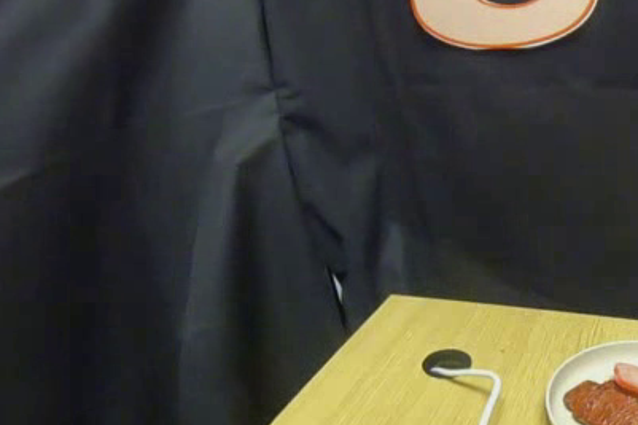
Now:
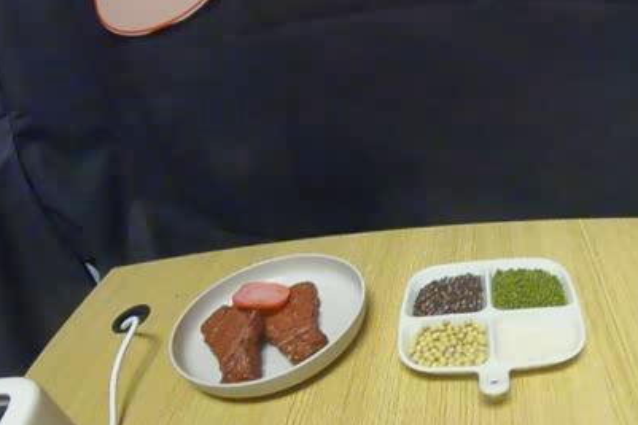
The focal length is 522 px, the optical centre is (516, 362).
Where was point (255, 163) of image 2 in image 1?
[575, 223]
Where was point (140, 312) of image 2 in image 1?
[455, 358]
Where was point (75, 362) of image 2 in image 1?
[377, 395]
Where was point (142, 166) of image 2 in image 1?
[432, 193]
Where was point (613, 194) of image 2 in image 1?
out of view
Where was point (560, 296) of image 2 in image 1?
out of view
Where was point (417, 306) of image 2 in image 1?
out of view
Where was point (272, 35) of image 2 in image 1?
[631, 98]
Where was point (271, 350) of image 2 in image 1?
out of view
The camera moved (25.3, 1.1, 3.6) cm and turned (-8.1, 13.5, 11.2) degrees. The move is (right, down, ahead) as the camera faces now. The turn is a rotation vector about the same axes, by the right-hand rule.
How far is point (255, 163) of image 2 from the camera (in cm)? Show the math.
Same point in image 1: (575, 223)
Lens distortion: too large to triangulate
Depth by eye ≈ 66.4 cm
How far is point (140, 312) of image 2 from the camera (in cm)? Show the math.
Same point in image 1: (455, 358)
Lens distortion: too large to triangulate
Depth by eye ≈ 51.4 cm
